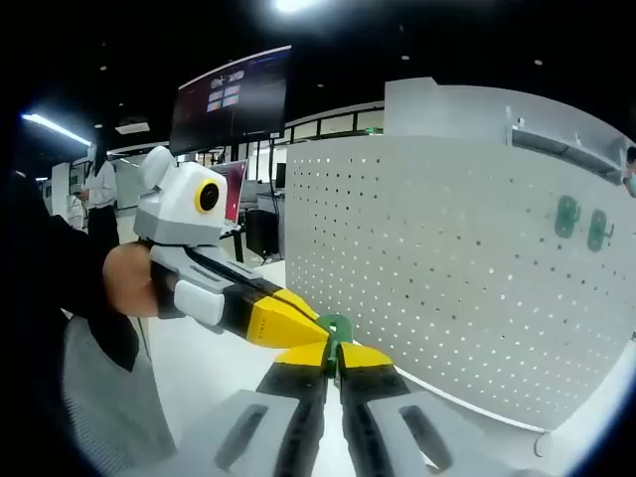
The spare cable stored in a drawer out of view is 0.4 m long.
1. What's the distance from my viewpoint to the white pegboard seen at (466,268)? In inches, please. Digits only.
8.4
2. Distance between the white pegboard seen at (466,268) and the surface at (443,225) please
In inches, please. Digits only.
2.4
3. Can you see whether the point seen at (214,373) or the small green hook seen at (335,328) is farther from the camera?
point seen at (214,373)
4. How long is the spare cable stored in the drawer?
The spare cable is 0.4 m long.
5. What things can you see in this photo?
I can see a white pegboard, green plastic pieces, a handheld gripper with yellow and black parts, screens, a white tabletop and some people.
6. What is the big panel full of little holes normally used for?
It is normally used for hanging tools and other items on hooks or pegs.
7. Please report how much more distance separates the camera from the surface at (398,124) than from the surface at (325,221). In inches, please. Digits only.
80.5
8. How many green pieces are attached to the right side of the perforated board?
There are two green pieces attached there.
